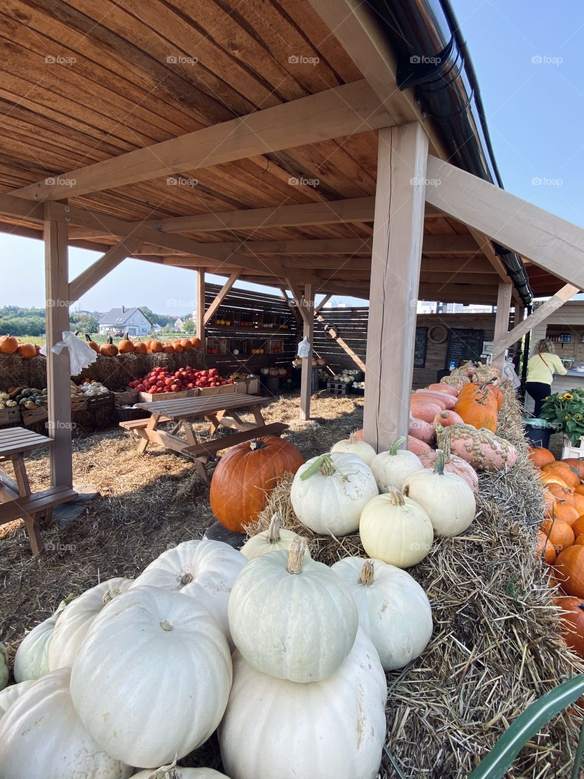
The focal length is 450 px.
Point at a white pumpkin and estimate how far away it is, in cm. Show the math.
Position in the image: (152, 676)
Edges: (138, 767), (166, 590)
Span in the image = sqrt((166 - 138)^2 + (767 - 590)^2) = 179 px
Real span ≈ 31.5 cm
Distance = focal length * real span / span in the image = 450 * 31.5 / 179 = 79.2 cm
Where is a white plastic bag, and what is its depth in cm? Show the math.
Position in the image: (75, 352)
Edges: (58, 342), (91, 362)
Span in the image = sqrt((91 - 58)^2 + (362 - 342)^2) = 39 px
Real span ≈ 26.4 cm
Distance = focal length * real span / span in the image = 450 * 26.4 / 39 = 304.6 cm
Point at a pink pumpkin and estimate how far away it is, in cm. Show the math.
Position in the image: (480, 447)
Edges: (445, 433), (516, 462)
Span in the image = sqrt((516 - 445)^2 + (462 - 433)^2) = 77 px
Real span ≈ 32.1 cm
Distance = focal length * real span / span in the image = 450 * 32.1 / 77 = 187.6 cm
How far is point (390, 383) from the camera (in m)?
1.69
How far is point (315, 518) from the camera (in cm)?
134.4
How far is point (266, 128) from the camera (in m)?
1.77
